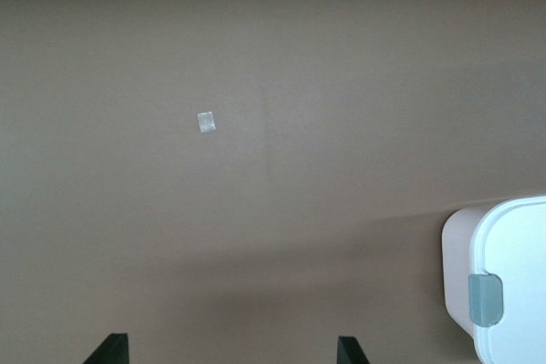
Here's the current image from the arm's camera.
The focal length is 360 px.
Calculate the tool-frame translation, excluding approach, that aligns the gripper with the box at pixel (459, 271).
29.7 centimeters to the right and 5.4 centimeters down.
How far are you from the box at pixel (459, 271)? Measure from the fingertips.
Around 44.7 centimeters.
